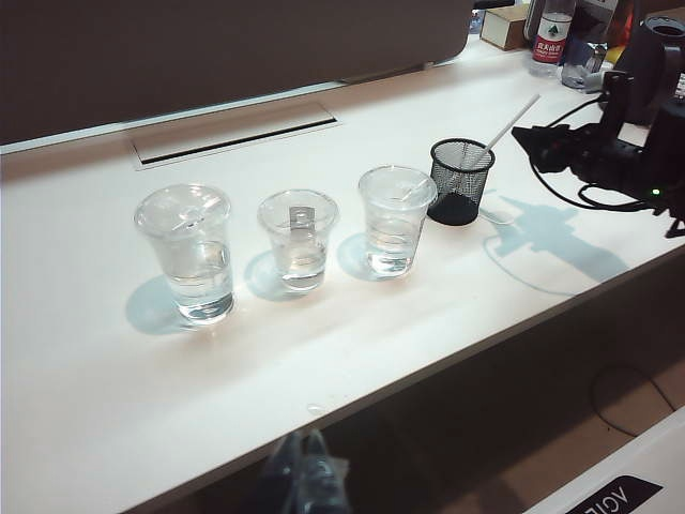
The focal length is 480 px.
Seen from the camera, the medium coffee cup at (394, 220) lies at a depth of 0.586 meters.
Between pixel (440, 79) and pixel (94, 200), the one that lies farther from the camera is pixel (440, 79).
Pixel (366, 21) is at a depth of 1.013 meters.
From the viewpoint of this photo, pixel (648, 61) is 0.929 meters away.
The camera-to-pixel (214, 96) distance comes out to 0.963 meters.
